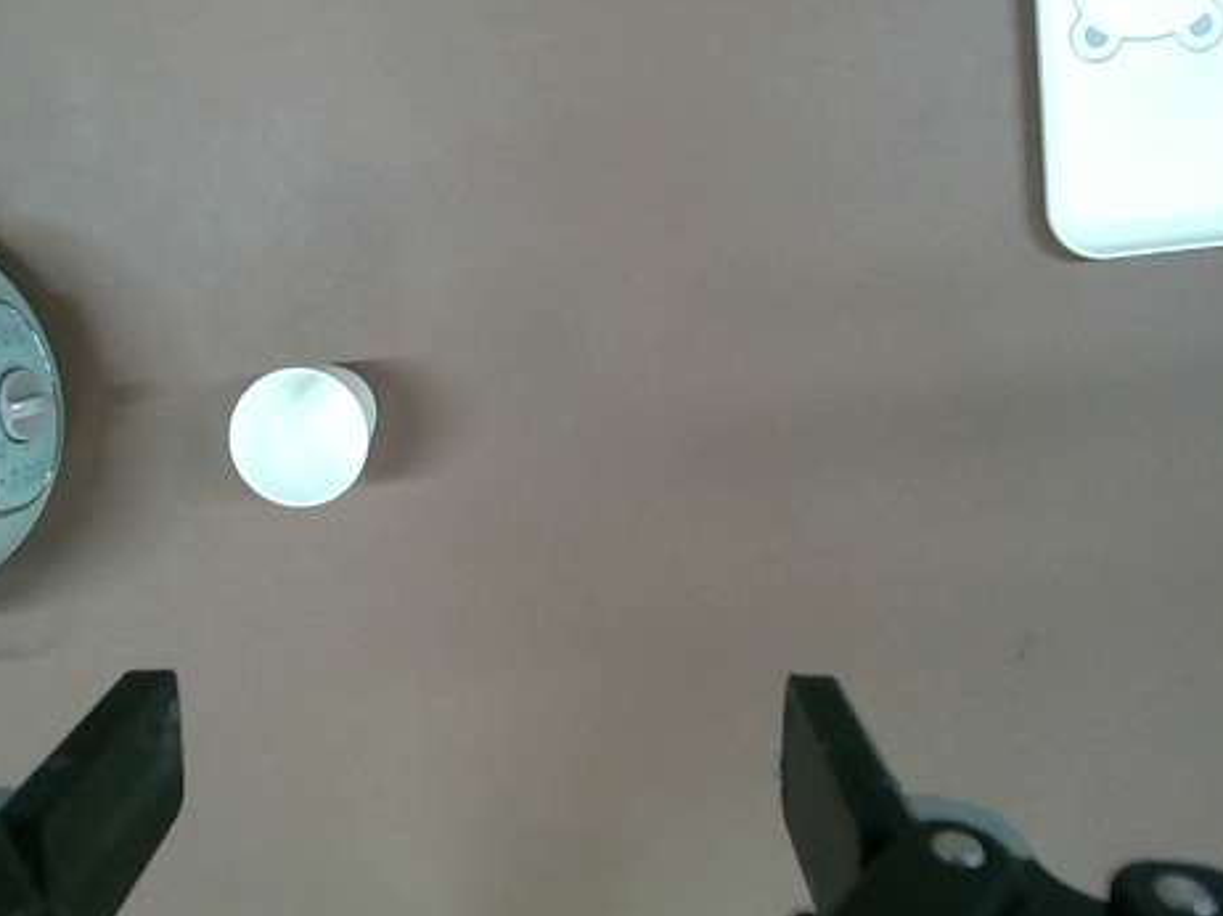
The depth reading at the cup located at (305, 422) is 56.9 cm.
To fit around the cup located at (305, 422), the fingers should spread 7.6 cm.
